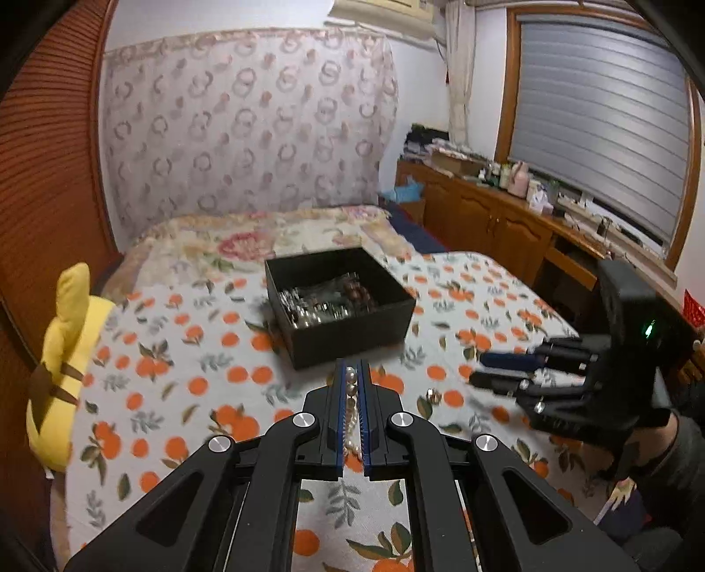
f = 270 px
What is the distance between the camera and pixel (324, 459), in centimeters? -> I'd say 6.6 centimeters.
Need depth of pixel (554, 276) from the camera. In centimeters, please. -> I'd say 130.6 centimeters.
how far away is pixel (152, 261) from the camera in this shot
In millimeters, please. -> Pixel (152, 261) sits about 828 millimeters away.
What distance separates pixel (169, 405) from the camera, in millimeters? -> 196 millimeters, roughly.
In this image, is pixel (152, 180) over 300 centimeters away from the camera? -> No.
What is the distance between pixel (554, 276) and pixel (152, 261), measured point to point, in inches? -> My estimate is 80.7 inches.
